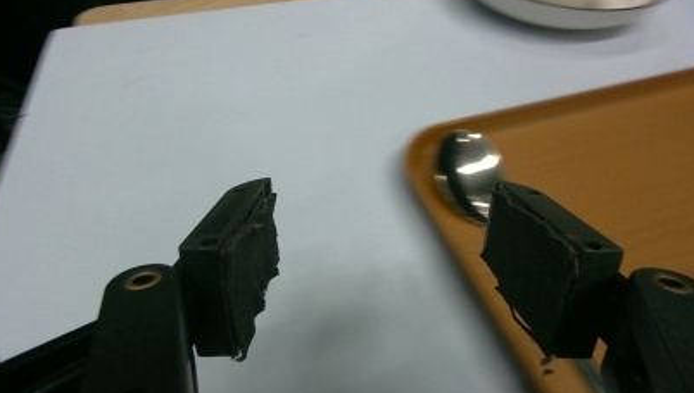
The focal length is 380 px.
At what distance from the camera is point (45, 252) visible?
0.18 m

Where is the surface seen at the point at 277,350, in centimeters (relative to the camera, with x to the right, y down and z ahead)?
(-2.8, 6.2, 14.9)

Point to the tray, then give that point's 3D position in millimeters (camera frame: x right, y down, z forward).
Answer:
[637,150], at (175, -28, 223)

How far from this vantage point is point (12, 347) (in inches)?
5.86

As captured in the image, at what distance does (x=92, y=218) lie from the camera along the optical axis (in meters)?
0.19

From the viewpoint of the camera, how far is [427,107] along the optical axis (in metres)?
0.25

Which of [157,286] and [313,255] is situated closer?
[157,286]

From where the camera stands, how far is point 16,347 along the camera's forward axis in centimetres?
14.9

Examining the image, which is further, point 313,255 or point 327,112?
point 327,112

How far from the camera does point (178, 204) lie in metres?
0.20

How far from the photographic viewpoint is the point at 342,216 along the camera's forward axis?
0.19m

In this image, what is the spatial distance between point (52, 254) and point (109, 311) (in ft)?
0.51

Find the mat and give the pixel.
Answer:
(240, 99)

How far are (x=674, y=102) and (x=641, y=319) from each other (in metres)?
0.28

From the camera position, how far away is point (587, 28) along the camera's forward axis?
304mm

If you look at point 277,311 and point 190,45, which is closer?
point 277,311

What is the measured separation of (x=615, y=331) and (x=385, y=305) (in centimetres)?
10.2

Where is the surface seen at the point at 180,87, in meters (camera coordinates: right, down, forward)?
(-0.120, -0.079, 0.268)

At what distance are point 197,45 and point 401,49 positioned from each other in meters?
0.17
